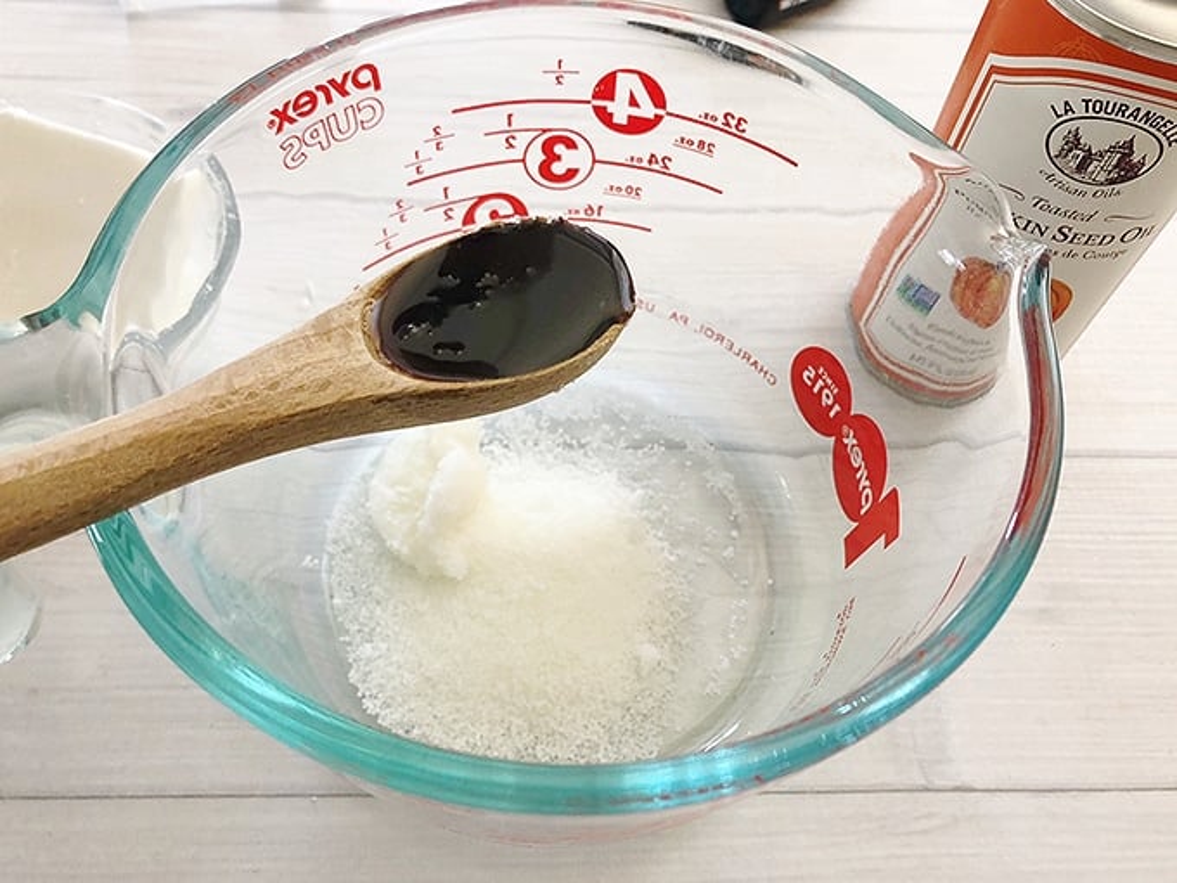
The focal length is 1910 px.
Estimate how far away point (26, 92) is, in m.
0.431
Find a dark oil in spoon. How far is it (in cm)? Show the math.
Location: (502, 302)
Edge pixels: (374, 329), (627, 270)
Apparent span = √((627 - 374)² + (329 - 270)²) = 260 px
True span ≈ 4.2 cm
Distance = focal length × true span / apparent span = 1910 × 4.2 / 260 = 30.9 cm
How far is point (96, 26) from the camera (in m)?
0.445
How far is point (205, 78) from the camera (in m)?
0.437
